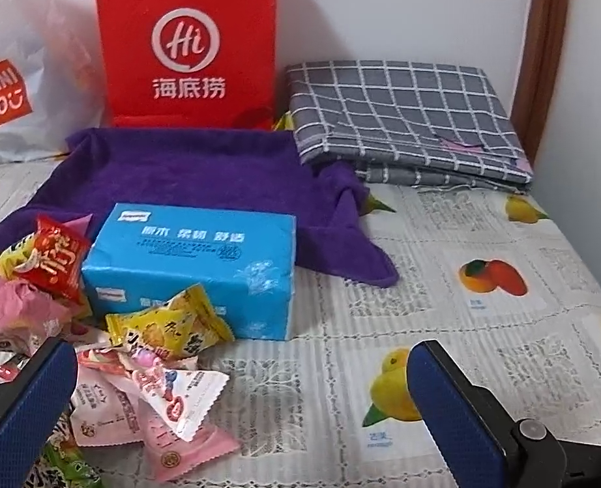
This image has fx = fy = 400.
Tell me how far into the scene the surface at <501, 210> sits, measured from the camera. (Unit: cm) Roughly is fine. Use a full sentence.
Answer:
The distance between the lens and the surface at <501, 210> is 48 cm.
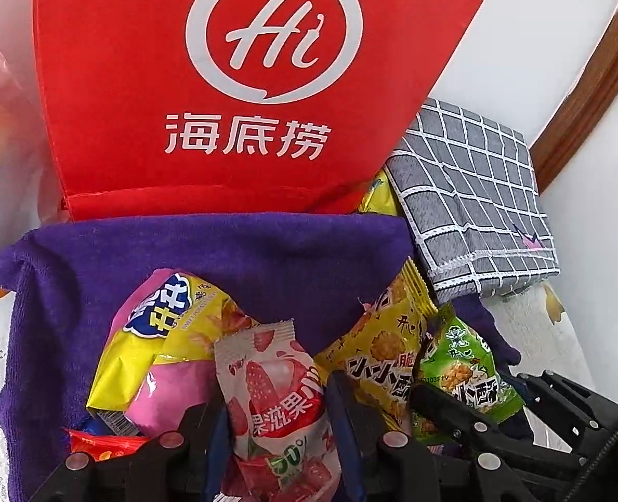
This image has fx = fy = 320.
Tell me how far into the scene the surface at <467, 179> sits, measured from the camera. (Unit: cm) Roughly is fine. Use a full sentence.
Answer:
The distance between the lens and the surface at <467, 179> is 32 cm.
